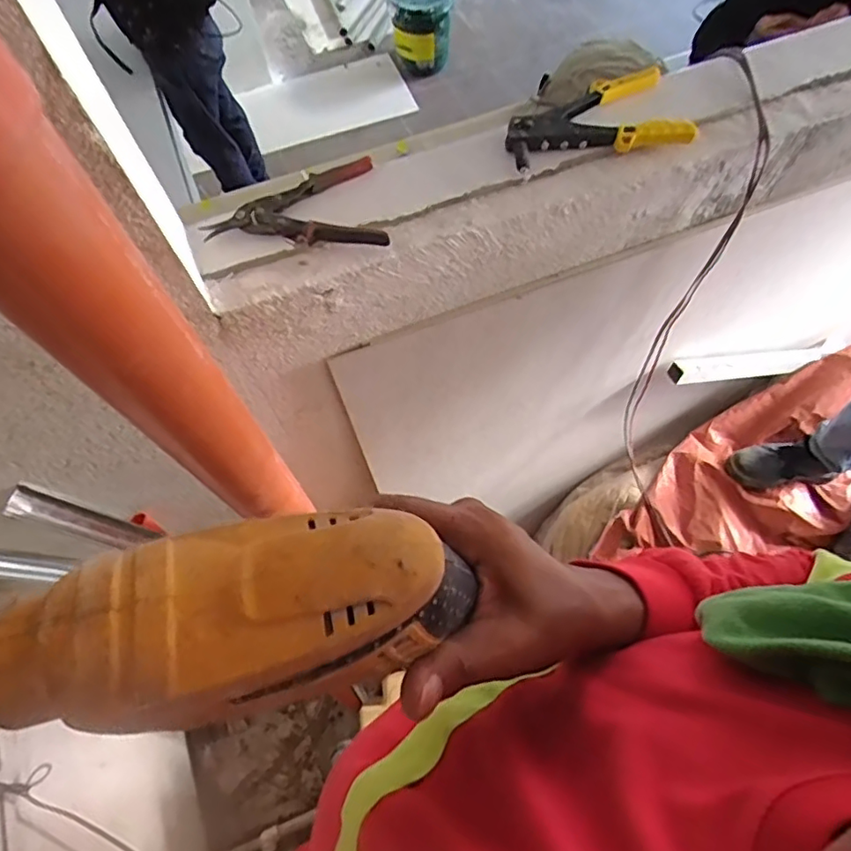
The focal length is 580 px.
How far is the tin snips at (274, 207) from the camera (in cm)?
74.5
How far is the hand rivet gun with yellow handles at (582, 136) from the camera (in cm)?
78.6
